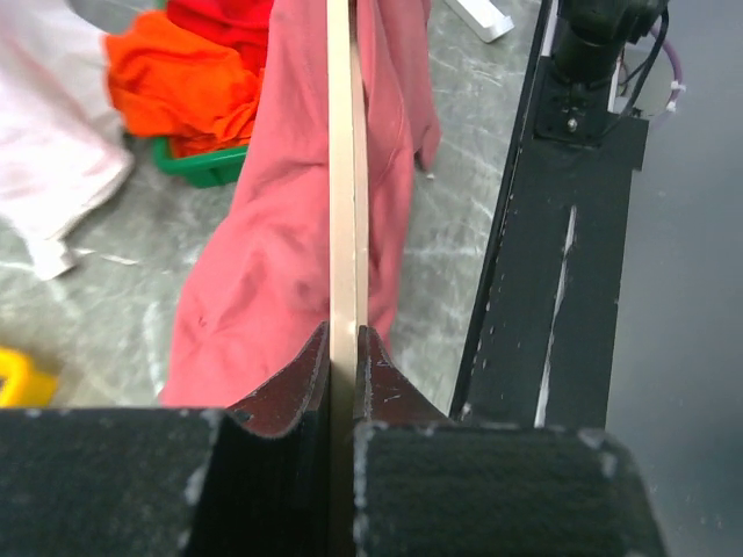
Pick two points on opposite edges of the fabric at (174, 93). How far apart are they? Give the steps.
True size ≈ 10.6 cm
Edges: (152, 135), (204, 39)
Size in the image = √((204 - 152)² + (135 - 39)²) = 109 px
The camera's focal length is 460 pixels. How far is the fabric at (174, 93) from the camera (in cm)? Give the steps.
Distance = focal length · true size / size in the image = 460 · 10.6 / 109 = 44.7 cm
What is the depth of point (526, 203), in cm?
45.9
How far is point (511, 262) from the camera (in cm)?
43.9
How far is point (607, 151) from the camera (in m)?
0.470
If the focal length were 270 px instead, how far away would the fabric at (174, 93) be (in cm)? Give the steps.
Distance = focal length · true size / size in the image = 270 · 10.6 / 109 = 26.3 cm
